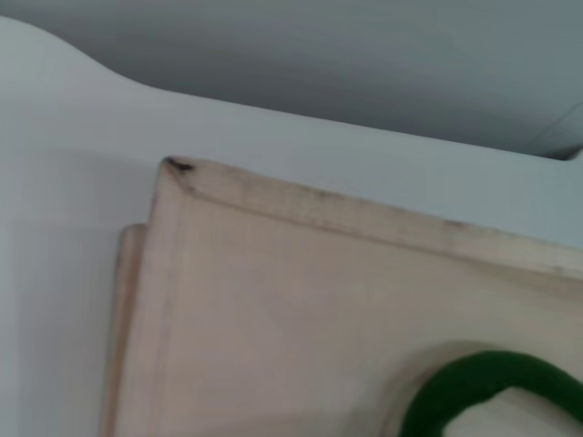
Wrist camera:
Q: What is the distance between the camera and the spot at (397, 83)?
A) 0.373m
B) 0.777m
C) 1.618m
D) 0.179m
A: A
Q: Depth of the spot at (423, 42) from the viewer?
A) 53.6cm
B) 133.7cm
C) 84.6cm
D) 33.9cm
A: D
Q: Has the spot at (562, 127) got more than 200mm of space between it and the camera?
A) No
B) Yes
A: B
